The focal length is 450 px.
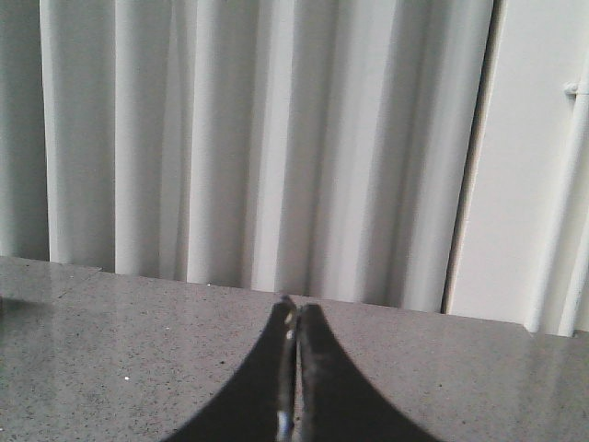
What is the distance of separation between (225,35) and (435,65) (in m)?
0.30

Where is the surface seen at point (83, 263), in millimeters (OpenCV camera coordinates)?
(-365, 89, 772)

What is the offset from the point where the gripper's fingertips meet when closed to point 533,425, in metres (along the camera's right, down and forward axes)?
(0.237, 0.185, 0.341)

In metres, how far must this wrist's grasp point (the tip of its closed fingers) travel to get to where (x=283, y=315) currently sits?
0.02

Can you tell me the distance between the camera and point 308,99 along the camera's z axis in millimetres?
659

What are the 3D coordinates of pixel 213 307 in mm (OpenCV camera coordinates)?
(-123, 138, 651)

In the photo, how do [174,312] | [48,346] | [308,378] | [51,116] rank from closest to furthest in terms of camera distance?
[308,378] → [48,346] → [174,312] → [51,116]

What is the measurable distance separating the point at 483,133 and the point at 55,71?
2.067ft

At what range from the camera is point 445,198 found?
65.6 centimetres

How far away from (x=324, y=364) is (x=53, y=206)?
0.77 m

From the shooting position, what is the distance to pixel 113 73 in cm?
69.2

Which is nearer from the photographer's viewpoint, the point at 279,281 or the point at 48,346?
the point at 48,346

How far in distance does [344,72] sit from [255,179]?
20.9 cm

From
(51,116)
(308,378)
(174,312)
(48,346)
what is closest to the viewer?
(308,378)

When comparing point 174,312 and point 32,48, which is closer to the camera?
point 174,312

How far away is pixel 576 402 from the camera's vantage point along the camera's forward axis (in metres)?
0.50

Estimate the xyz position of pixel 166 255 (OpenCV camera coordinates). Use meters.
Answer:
(-0.222, 0.074, 0.760)

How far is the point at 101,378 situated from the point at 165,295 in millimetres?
206

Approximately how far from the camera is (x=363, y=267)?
2.282 ft

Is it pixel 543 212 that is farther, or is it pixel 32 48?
pixel 32 48

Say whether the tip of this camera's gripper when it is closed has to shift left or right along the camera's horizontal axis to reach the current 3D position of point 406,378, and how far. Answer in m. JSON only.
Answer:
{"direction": "right", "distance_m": 0.123}

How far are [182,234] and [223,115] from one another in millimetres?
208

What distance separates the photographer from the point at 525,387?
1.714ft

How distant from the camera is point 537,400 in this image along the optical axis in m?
0.50

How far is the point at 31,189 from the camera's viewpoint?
0.77 m

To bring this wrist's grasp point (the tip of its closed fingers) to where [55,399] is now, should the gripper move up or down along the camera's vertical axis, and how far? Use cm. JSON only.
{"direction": "down", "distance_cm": 14.9}

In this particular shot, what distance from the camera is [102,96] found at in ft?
2.33
